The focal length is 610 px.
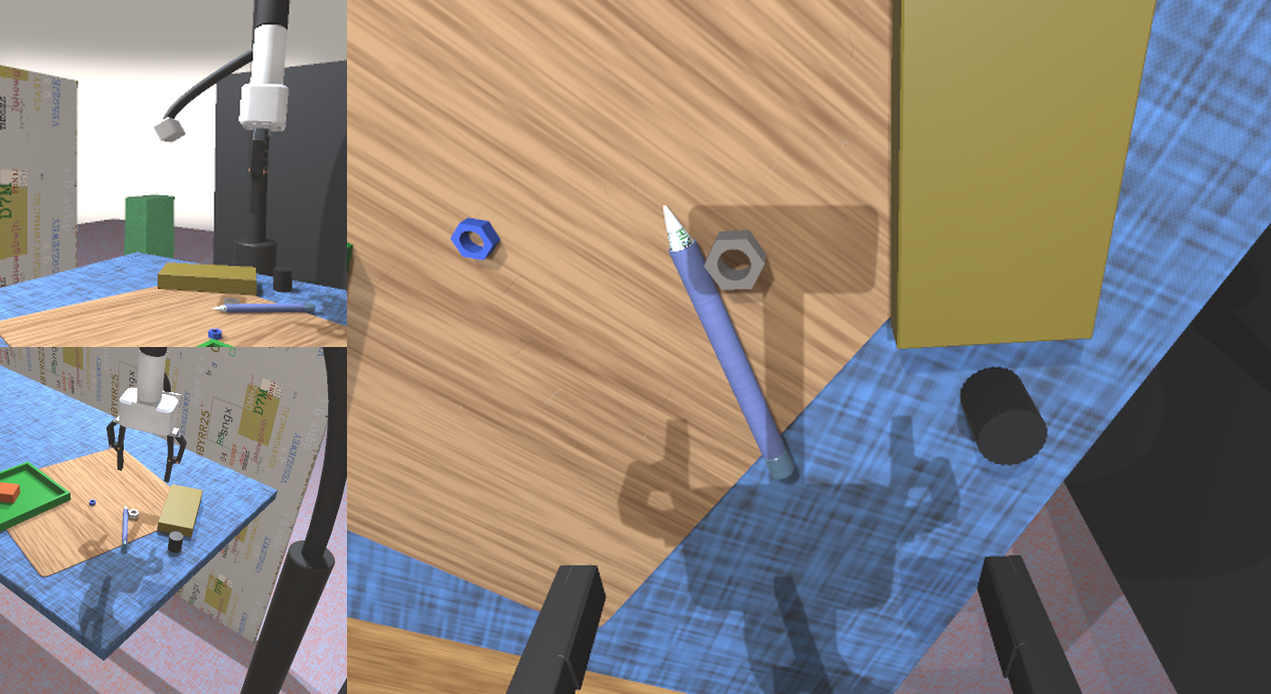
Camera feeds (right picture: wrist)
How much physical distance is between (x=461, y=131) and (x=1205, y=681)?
67.5 centimetres

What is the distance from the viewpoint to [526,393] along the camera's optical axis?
0.260 metres

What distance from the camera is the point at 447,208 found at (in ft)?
0.725

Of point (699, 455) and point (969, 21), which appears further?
point (699, 455)

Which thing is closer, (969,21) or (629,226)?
(969,21)

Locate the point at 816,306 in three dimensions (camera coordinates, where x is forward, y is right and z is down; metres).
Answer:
(0.241, 0.003, -0.016)

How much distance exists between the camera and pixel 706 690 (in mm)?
371

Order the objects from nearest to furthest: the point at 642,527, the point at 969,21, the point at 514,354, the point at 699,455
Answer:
the point at 969,21 → the point at 514,354 → the point at 699,455 → the point at 642,527

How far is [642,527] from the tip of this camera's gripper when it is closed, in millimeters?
187

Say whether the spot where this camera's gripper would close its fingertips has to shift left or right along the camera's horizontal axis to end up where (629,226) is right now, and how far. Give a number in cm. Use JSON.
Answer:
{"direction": "left", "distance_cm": 6.3}

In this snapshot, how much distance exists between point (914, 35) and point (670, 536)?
24.4 centimetres

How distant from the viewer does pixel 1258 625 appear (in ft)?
1.662

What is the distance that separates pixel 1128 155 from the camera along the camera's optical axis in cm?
21.5

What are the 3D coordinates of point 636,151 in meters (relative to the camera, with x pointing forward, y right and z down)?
(0.211, -0.060, -0.068)

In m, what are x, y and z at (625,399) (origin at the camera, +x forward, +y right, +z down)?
(0.262, -0.079, 0.023)

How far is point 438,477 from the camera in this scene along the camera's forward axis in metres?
0.284

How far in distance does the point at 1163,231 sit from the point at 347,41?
0.287 metres

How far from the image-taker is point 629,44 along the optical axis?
19.5 centimetres

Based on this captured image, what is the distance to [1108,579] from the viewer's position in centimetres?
147.9

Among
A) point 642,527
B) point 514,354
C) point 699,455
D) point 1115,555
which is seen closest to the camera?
point 514,354

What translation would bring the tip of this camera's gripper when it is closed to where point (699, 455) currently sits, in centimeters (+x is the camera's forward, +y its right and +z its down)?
(14.3, -4.6, -0.1)

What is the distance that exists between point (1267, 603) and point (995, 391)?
448 mm

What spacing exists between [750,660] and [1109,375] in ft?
0.835

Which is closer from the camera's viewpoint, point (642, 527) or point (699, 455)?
point (699, 455)

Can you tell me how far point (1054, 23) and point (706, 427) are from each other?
19.7 centimetres

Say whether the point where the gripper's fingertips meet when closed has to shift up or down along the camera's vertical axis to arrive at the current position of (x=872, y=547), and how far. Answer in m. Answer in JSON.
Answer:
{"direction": "down", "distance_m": 0.051}

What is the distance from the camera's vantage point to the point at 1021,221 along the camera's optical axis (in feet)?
0.659
